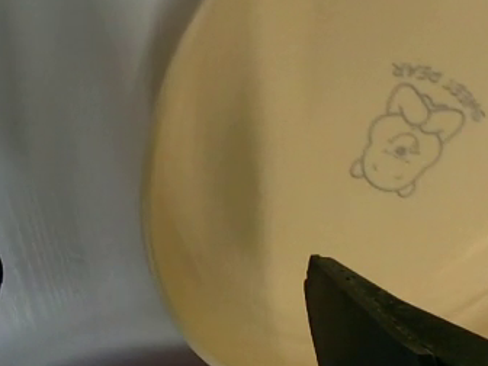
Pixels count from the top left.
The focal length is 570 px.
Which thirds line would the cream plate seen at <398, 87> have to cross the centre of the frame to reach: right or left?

Left

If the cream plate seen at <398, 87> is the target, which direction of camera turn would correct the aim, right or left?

Right

